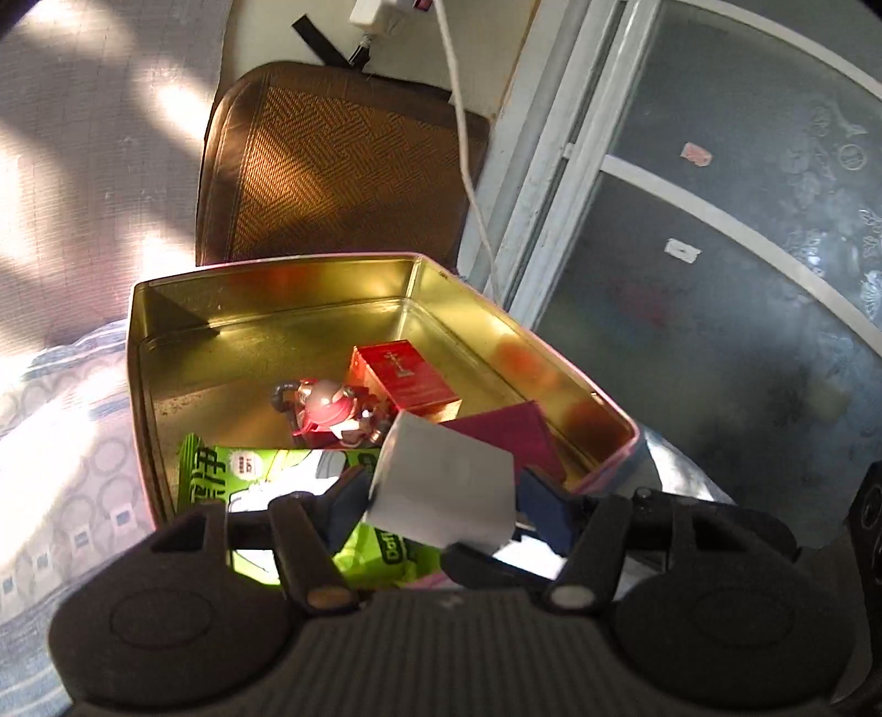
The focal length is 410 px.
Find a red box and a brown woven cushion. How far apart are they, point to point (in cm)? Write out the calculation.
Red box: pixel (393, 369), depth ≈ 33.9 cm
Brown woven cushion: pixel (320, 160), depth ≈ 33.0 cm
Gap in the image plane ≈ 20.9 cm
Depth gap = 33.9 - 33.0 = 0.9 cm
Straight-line distance = sqrt(gap in the image plane^2 + depth gap^2) = sqrt(20.9^2 + 0.9^2) = 20.9 cm
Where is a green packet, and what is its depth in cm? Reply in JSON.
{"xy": [246, 479], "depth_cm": 18.1}
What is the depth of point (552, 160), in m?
0.50
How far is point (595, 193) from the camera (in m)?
0.46
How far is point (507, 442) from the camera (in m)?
0.27
